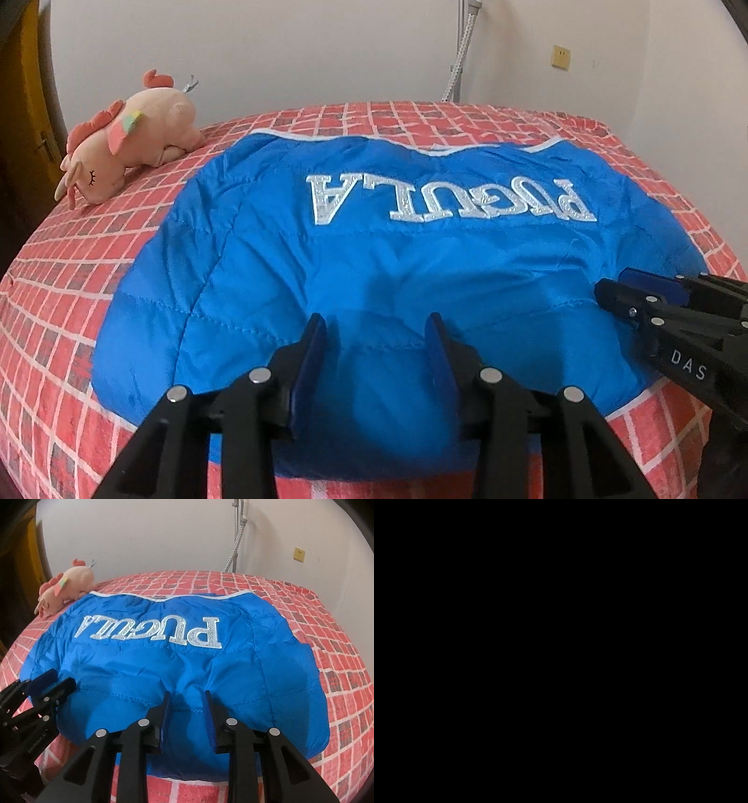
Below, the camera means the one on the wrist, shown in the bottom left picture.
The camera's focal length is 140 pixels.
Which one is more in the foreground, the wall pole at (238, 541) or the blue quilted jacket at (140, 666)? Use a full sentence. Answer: Of the wall pole at (238, 541) and the blue quilted jacket at (140, 666), the one in front from the camera's view is the blue quilted jacket.
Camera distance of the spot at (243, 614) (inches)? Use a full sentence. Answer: The distance between the lens and the spot at (243, 614) is 7.3 inches.
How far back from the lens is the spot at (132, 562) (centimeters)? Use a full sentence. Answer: The distance between the lens and the spot at (132, 562) is 82.1 centimeters.
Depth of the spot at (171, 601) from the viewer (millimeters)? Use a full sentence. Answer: Measured from the camera, the spot at (171, 601) is 225 millimeters away.
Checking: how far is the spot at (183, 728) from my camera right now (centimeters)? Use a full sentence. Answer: Seen from the camera, the spot at (183, 728) lies at a depth of 10.4 centimeters.
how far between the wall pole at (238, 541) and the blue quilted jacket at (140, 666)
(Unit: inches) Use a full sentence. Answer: The distance from the wall pole at (238, 541) to the blue quilted jacket at (140, 666) is 29.9 inches.
